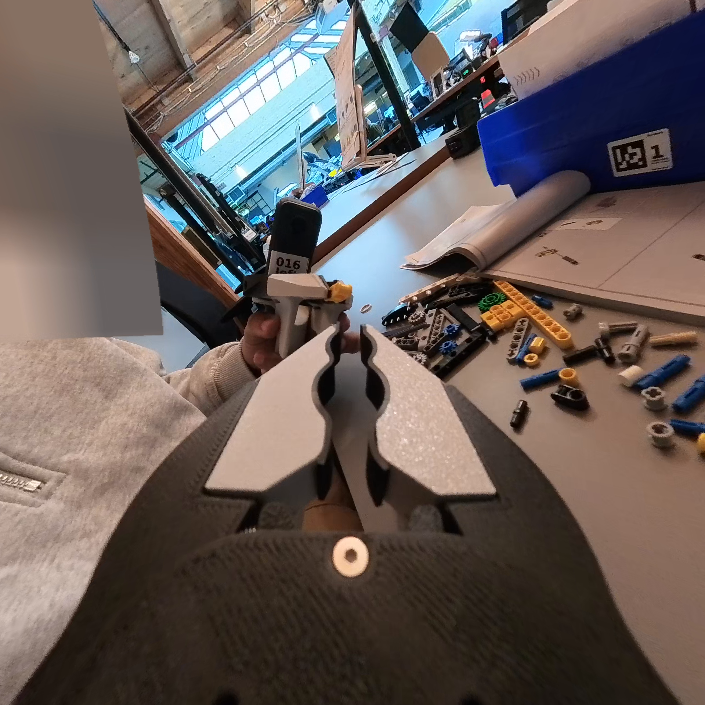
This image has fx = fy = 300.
point [673, 633] distance from lens	8.8 cm.
larger camera distance point [123, 431] or point [700, 376]	Point [123, 431].
Distance (point [587, 482], point [660, 351])	8.0 cm.
distance camera to point [587, 482]	12.6 cm.
shallower of point [316, 20] and point [660, 351]	Point [660, 351].
Euclidean distance point [700, 376] to point [644, 305]	5.0 cm.
